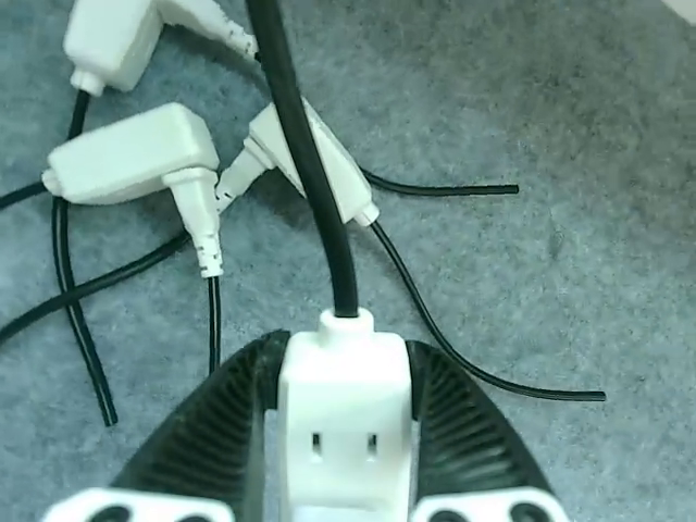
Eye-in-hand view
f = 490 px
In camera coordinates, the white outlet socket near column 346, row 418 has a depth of 0.111 m.
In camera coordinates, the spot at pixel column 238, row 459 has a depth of 0.088 m.
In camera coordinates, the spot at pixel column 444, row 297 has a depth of 0.212 m.
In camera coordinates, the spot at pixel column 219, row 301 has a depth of 0.197 m.
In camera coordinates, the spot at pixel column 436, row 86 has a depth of 0.214 m.
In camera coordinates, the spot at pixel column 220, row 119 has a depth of 0.204 m.
